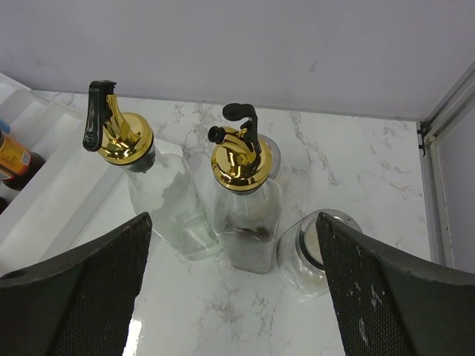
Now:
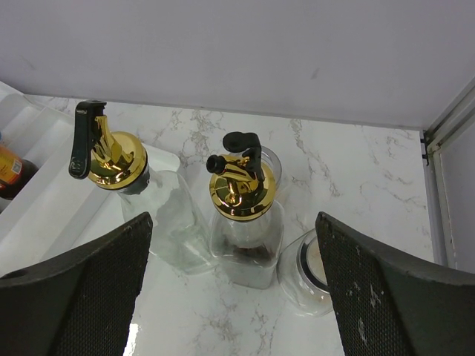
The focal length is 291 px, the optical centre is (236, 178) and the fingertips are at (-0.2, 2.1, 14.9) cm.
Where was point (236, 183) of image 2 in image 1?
[235, 156]
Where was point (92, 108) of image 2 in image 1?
[103, 87]
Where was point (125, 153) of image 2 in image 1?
[132, 132]
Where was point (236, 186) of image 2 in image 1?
[235, 159]
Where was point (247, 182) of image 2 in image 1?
[245, 155]
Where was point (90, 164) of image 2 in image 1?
[101, 139]
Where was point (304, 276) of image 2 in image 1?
[303, 257]
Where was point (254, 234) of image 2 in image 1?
[252, 209]
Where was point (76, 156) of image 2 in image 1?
[90, 130]
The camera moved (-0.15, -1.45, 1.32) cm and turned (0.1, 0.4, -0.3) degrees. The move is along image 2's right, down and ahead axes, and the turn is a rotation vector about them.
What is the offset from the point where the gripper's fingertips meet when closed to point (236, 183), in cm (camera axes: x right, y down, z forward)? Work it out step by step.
Same point in image 1: (235, 156)
Lens distortion: small
Corrected for the turn = (235, 156) rotated by (-0.1, -0.4, 0.3) degrees = (233, 156)
Parallax in y = 156 - 183 = -27 px
Pixels from centre = 156 - 178 = -22 px
Depth = (focal length · move down - pixels from centre · move ahead) / parallax = (291 · (-1.45) - (-22) · 1.32) / (-27) = (-421.95 - (-29.04)) / (-27) = -392.91 / (-27) = 14.6 cm
Right of the camera = (x - centre x) · depth / focal length = (236 - 236) · 14.6 / 291 = 0.0 cm
Down from the camera = (y - centre y) · depth / focal length = (183 - 178) · 14.6 / 291 = 0.3 cm
Offset = (right, down, depth) - fingertips = (0.0, 0.3, 14.6) - (-0.2, 2.1, 14.9) = (0.2, -1.8, -0.3) cm
If I closed now, would that point be between the fingertips? maybe
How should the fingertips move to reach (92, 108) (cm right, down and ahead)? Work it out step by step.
Same point in image 1: (103, 87)
Lens distortion: small
Corrected for the turn = (103, 87) rotated by (-0.1, -0.4, 0.3) degrees = (101, 87)
Parallax in y = 87 - 108 = -21 px
Pixels from centre = 87 - 178 = -91 px
Depth = (focal length · move down - pixels from centre · move ahead) / parallax = (291 · (-1.45) - (-91) · 1.32) / (-21) = (-421.95 - (-120.12)) / (-21) = -301.83 / (-21) = 14.4 cm
Right of the camera = (x - centre x) · depth / focal length = (92 - 236) · 14.4 / 291 = -7.1 cm
Down from the camera = (y - centre y) · depth / focal length = (108 - 178) · 14.4 / 291 = -3.5 cm
Offset = (right, down, depth) - fingertips = (-7.1, -3.5, 14.4) - (-0.2, 2.1, 14.9) = (-6.9, -5.6, -0.5) cm
If I closed now, would that point be between the fingertips? no
